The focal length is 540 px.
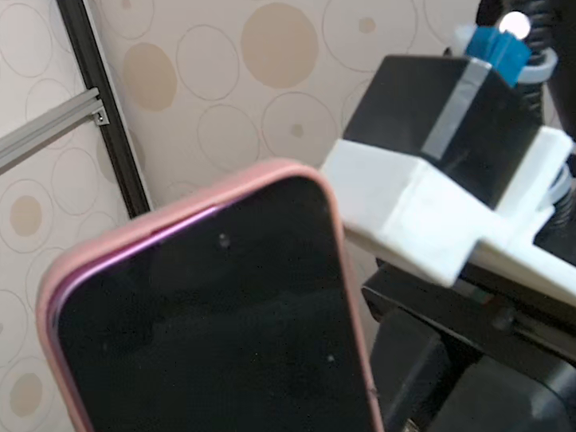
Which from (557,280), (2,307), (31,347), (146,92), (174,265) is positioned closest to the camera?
(174,265)

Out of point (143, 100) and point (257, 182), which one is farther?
point (143, 100)

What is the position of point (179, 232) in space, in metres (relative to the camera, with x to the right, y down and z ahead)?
(-0.024, 0.003, 0.116)

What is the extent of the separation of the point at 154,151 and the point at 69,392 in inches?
31.43

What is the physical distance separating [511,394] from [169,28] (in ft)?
2.318

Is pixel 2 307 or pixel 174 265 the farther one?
pixel 2 307

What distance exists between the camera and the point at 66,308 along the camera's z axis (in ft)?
0.345

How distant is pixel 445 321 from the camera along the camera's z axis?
0.193 meters

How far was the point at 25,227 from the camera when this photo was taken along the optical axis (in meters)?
0.732

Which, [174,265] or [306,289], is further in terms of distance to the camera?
[306,289]

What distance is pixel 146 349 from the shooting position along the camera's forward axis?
0.391 ft

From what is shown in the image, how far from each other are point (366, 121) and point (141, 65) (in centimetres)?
73.6

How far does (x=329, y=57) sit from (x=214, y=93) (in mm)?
177

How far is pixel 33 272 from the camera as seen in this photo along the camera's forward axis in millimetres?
749

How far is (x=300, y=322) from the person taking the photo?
0.141 metres

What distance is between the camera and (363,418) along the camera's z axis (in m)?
0.162

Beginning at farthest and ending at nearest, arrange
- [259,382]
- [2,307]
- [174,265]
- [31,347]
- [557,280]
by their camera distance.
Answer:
1. [31,347]
2. [2,307]
3. [557,280]
4. [259,382]
5. [174,265]

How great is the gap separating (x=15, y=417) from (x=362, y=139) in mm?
766

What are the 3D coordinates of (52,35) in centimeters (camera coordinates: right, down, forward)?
(-37.1, -27.0, 77.6)

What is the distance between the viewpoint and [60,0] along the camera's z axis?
30.71 inches

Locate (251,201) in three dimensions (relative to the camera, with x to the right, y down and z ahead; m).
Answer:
(-0.009, -0.003, 0.125)

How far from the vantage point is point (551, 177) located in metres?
0.153

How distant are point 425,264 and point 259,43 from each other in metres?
0.631
